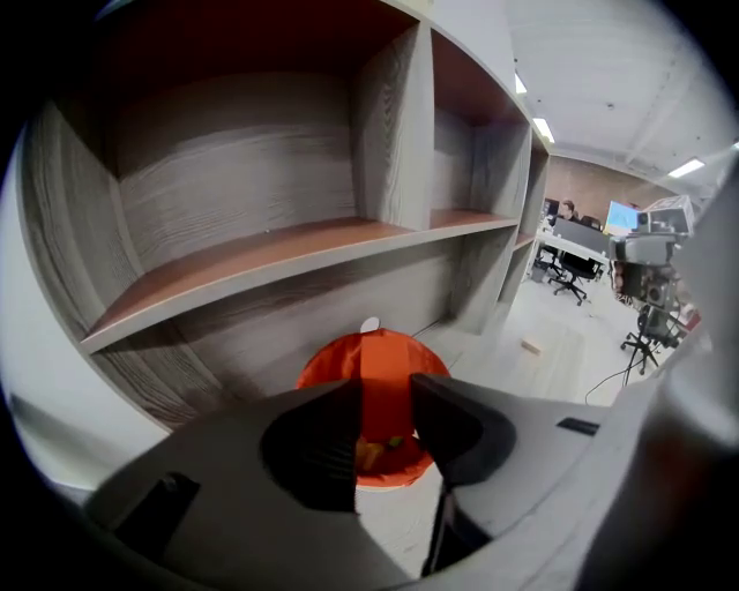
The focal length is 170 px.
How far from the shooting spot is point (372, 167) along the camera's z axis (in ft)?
0.585

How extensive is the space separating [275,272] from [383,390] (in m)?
0.098

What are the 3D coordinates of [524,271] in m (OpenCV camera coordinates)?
(0.519, -0.071, 0.523)

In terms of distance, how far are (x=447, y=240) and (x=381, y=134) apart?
30.0 cm

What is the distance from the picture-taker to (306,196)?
0.197 metres

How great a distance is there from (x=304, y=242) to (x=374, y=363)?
0.104 metres

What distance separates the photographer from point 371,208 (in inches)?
8.15

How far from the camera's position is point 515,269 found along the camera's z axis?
0.548 meters

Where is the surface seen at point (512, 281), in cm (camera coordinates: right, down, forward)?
(49.9, -3.9, 57.2)

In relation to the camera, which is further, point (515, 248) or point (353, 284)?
point (515, 248)

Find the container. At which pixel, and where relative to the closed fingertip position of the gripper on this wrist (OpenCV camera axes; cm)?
(335, 360), offset (-6.9, 4.1, 11.2)

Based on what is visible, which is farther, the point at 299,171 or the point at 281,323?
the point at 281,323

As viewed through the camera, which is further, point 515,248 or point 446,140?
point 515,248

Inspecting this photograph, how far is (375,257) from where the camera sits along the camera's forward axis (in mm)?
302

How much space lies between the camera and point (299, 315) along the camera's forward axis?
26.1 centimetres

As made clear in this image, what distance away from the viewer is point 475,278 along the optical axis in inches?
17.56

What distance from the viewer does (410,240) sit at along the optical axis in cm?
15.0

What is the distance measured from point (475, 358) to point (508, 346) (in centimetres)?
12.8
